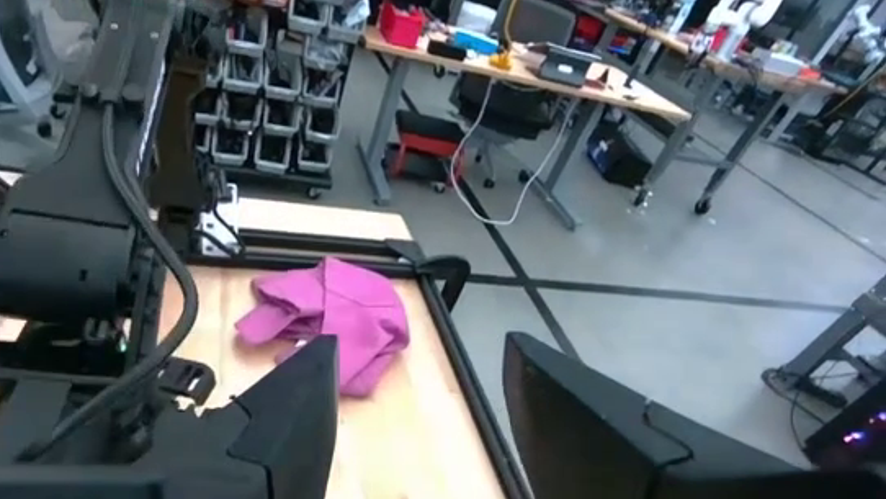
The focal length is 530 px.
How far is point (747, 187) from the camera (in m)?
4.646
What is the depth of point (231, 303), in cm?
70.0
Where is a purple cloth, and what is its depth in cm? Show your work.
Pixel: (335, 300)
Opposite edges: (255, 279), (396, 352)
Span in the image = sqrt((396 - 255)^2 + (352 - 279)^2) = 159 px
Actual span ≈ 21.7 cm
Depth = focal length * actual span / span in the image = 530 * 21.7 / 159 = 72.3 cm
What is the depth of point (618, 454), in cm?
6.4
